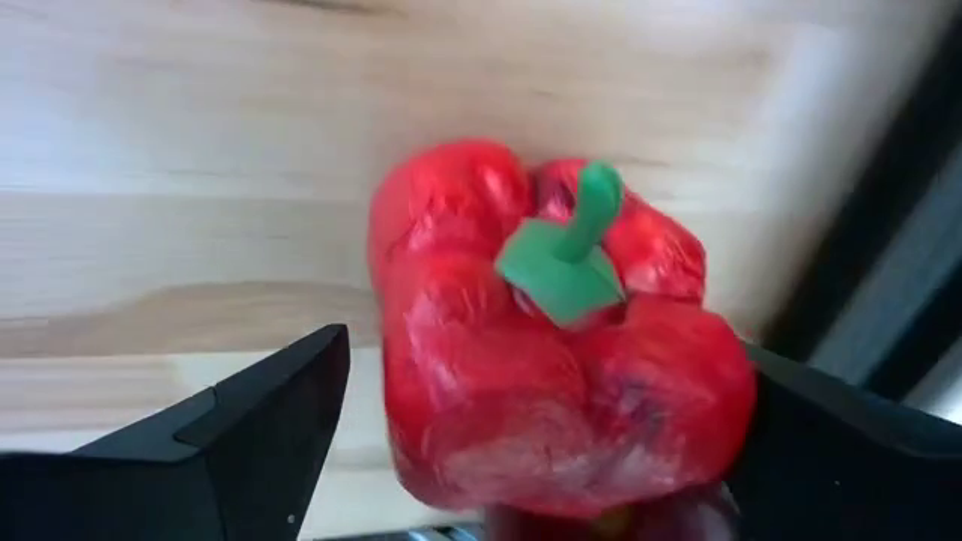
> What distance is the red pepper at (568, 421) from the robot's fingertips? Answer in a sentence.
I estimate 4.0 centimeters.
